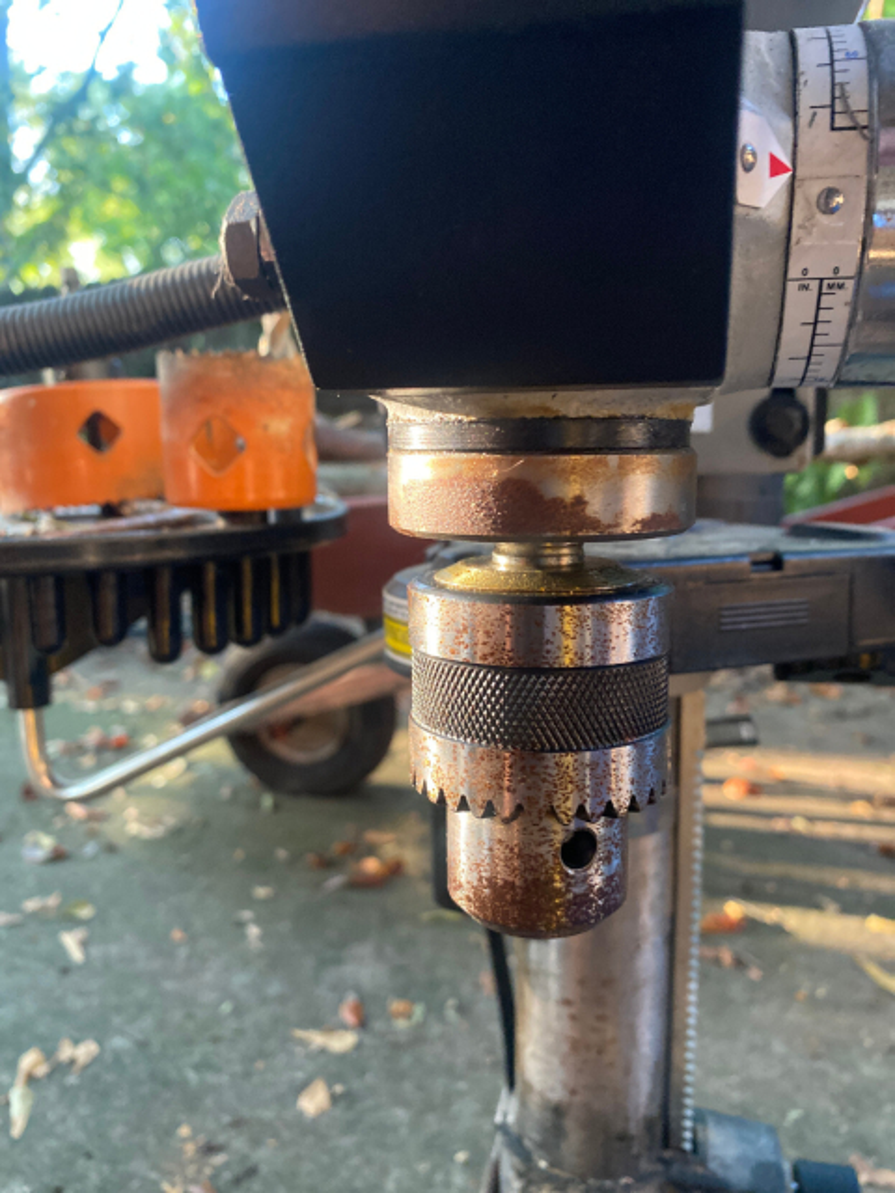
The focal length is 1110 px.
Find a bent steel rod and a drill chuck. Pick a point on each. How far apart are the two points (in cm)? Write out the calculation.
Bent steel rod: at (191, 735), depth ≈ 56.0 cm
Drill chuck: at (537, 729), depth ≈ 23.2 cm
Gap across the image ≈ 15.4 cm
Depth gap = 56.0 - 23.2 = 32.8 cm
Distance = √(gap across the image² + depth gap²) = √(15.4² + 32.8²) = 36.2 cm
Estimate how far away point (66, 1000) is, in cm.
59.7
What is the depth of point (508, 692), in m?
0.23
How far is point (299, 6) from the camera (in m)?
0.20
